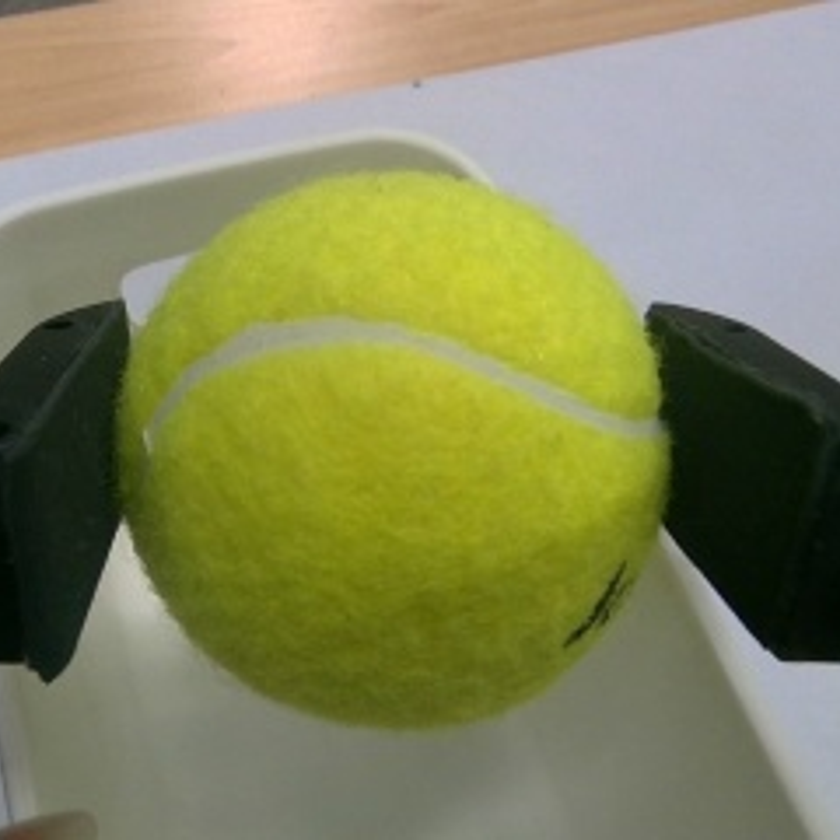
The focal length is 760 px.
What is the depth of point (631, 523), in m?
0.09
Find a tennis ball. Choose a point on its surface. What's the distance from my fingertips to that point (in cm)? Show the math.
Where the fingertips would meet: pixel (369, 387), depth: about 10.8 cm
Tennis ball: pixel (393, 439), depth: about 7.8 cm
Forward = object depth - fingertip depth = 7.8 - 10.8 = -3.0 cm
Right of the fingertips: about 0.1 cm
Down from the fingertips: about 0.7 cm
Total distance = sqrt(forward^2 + right^2 + down^2) = sqrt((-3.0)^2 + 0.1^2 + 0.7^2) = 3.1 cm
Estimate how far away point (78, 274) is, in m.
0.15
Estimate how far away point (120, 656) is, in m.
0.19
